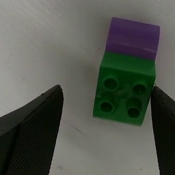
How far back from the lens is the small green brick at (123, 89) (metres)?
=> Approximately 0.142 metres.
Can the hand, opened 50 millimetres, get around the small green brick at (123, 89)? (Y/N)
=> Y.
